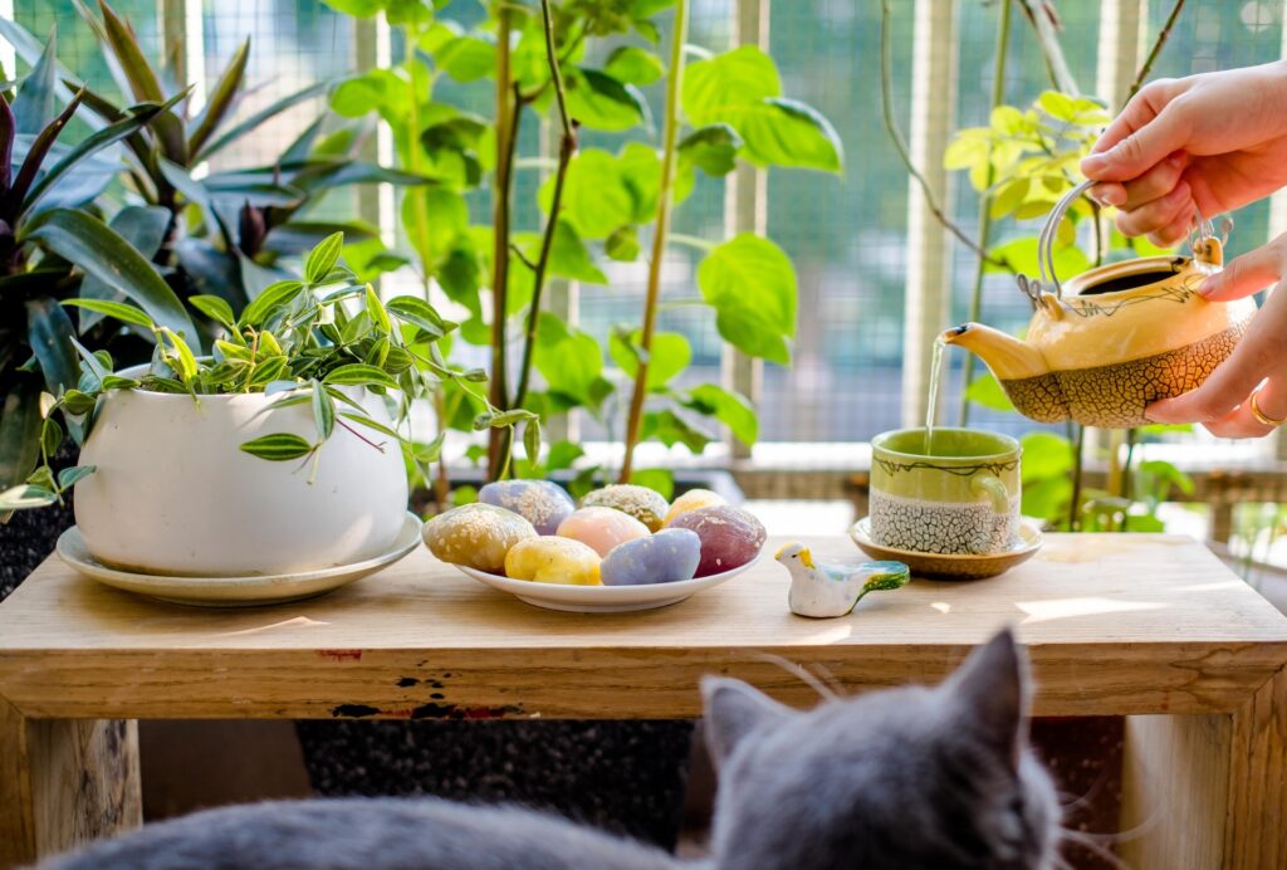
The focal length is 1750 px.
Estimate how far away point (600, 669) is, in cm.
91.0
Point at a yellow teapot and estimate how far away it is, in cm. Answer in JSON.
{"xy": [1111, 333], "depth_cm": 96.4}
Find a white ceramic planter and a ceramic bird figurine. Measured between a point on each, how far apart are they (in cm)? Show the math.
White ceramic planter: pixel (231, 490), depth ≈ 91.4 cm
Ceramic bird figurine: pixel (835, 582), depth ≈ 94.5 cm
Gap in the image plane ≈ 32.2 cm
Depth gap = 94.5 − 91.4 = 3.1 cm
Total distance = √(gap in the image plane² + depth gap²) = √(32.2² + 3.1²) = 32.3 cm
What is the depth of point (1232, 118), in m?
1.04
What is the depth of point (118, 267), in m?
1.04
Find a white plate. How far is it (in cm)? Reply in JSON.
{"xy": [235, 583], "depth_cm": 91.9}
